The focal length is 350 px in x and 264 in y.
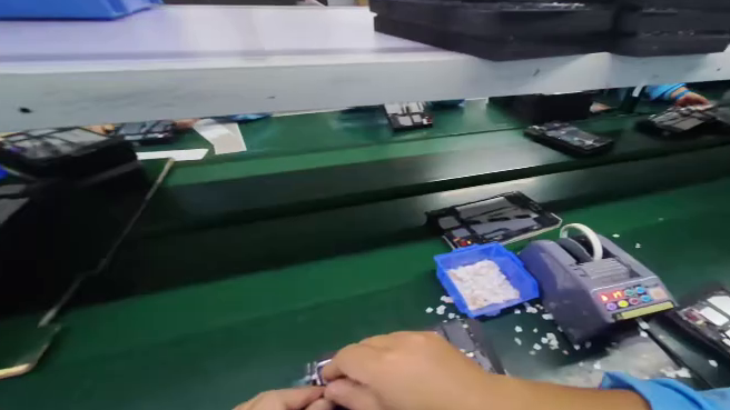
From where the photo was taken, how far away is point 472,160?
94.3 cm

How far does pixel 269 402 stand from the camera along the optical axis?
0.851 ft

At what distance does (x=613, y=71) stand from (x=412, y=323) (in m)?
0.517

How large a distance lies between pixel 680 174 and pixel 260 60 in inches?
44.91

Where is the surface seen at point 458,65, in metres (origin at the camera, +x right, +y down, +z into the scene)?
(0.086, -0.170, 0.312)

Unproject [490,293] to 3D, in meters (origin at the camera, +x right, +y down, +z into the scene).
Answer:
(0.207, 0.193, 0.557)

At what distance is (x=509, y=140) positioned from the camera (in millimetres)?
1037

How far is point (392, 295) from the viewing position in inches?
22.48

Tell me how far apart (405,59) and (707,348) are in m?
0.650

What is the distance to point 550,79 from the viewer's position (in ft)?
1.130

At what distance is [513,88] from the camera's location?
35.1cm

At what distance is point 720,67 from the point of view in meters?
0.361

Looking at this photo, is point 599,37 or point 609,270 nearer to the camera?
point 599,37

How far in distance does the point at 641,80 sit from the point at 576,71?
3.75 inches

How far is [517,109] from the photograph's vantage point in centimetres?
128.4

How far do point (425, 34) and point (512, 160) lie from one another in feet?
2.229

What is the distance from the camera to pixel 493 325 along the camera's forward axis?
20.27 inches

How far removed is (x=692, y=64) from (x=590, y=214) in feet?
1.513

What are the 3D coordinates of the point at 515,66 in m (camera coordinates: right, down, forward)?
(0.147, -0.180, 0.322)
